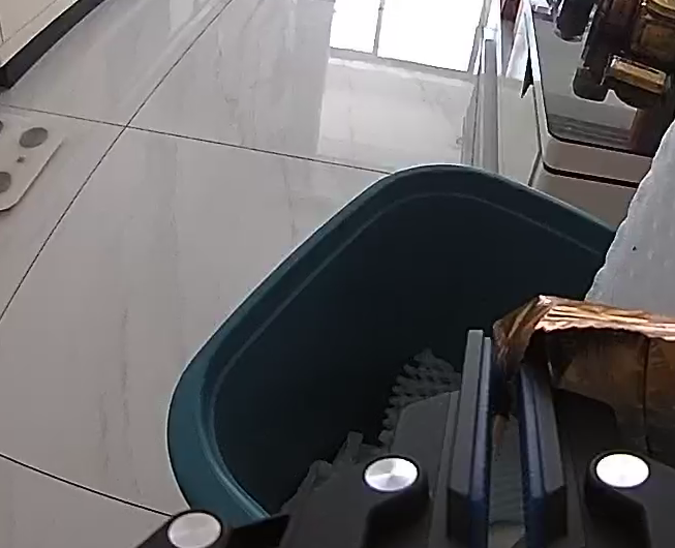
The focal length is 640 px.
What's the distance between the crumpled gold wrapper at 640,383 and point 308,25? about 1.818 m
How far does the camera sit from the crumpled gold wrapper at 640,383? about 0.100 m
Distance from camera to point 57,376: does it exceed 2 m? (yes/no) no
